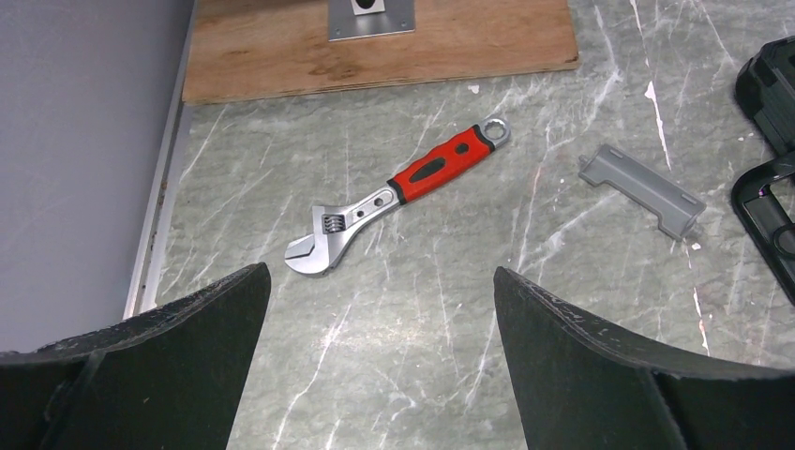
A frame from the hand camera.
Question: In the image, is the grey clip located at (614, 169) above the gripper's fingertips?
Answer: yes

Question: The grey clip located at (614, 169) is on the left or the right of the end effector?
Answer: right

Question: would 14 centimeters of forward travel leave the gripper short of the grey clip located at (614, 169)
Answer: yes

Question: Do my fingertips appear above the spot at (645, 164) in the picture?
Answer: no

